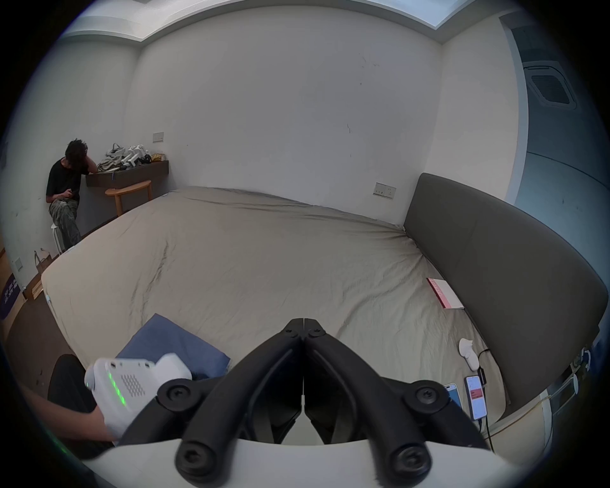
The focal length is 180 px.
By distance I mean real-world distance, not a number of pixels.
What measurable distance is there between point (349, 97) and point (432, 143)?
2.437ft

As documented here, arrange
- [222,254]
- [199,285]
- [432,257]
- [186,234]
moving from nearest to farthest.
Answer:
[199,285], [222,254], [186,234], [432,257]

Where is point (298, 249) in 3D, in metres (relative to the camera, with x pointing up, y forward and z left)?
(-0.023, 0.803, 0.031)

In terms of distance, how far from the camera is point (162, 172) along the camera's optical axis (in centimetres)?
130.3

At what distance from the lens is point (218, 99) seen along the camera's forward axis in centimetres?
105.4

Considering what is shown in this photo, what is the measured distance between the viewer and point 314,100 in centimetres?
104.4

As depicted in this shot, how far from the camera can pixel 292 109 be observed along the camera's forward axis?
1.087 m

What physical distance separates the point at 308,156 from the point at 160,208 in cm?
111.3

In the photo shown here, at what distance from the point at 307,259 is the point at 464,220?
0.836 metres

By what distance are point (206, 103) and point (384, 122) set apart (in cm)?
145.3

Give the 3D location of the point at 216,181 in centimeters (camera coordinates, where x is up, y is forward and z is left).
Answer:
(54.9, 139.8, 77.2)

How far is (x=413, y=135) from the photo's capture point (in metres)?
1.066

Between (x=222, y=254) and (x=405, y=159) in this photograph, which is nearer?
(x=222, y=254)

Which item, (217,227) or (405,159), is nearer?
(217,227)

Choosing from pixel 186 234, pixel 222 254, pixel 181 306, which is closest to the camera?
pixel 181 306

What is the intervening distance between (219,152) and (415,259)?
1.651 m

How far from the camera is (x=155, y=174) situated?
1213 millimetres

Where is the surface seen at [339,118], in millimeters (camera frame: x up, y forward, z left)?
(920, 1092, -250)

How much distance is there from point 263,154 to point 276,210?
50.6cm

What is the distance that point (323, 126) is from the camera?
3.721ft

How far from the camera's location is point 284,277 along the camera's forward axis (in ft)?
2.053

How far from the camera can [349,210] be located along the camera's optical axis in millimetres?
1418

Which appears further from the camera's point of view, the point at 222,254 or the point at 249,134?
the point at 249,134
